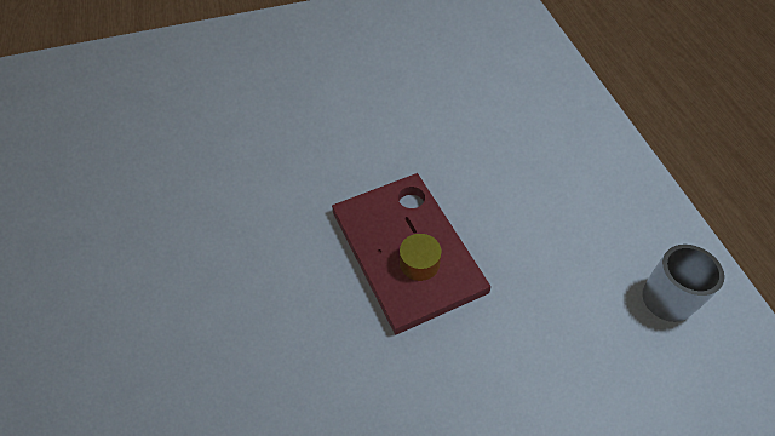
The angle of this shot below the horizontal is 55°.
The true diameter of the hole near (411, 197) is 3 cm.
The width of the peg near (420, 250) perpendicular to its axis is 5 cm.
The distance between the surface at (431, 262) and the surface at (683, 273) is 28 cm.
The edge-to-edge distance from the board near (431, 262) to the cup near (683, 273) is 17 cm.
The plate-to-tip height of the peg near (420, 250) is 3 cm.
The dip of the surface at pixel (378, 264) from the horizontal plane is 0°.
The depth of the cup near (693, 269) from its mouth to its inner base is 6 cm.
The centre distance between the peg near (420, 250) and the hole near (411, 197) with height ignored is 9 cm.
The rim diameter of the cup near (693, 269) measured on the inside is 5 cm.
